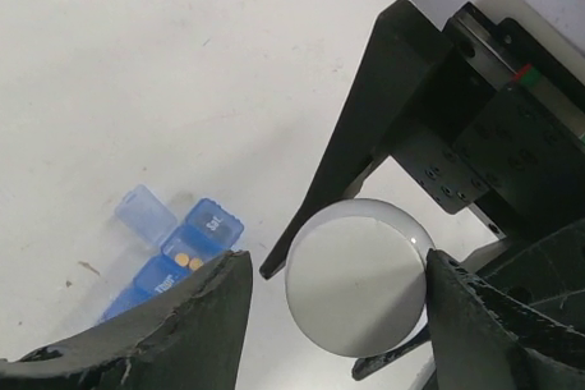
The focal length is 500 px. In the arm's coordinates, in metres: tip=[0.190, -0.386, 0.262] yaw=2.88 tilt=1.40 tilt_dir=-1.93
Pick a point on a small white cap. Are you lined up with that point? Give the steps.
Small white cap: pixel (355, 261)
Where the gripper would land if it went straight down: (335, 260)
Offset right in the image ~ 0.000 m
Offset up in the image ~ -0.004 m
Image right, in the arm's axes = (cos(yaw), sin(yaw)) = (cos(2.88), sin(2.88)) = (-0.966, 0.259)
Image up, in the arm's axes = (-sin(yaw), cos(yaw)) = (-0.259, -0.966)
Move = offset right * image right + offset up * image up = 0.000 * (-0.966, 0.259) + (-0.004) * (-0.259, -0.966) = (0.001, 0.004) m
Target = tip + move = (0.190, -0.386) + (0.001, 0.004) = (0.191, -0.382) m
Distance to move = sqrt(0.001**2 + 0.004**2) = 0.004 m
Lined up (within 0.02 m)? 0.004 < 0.02, so yes
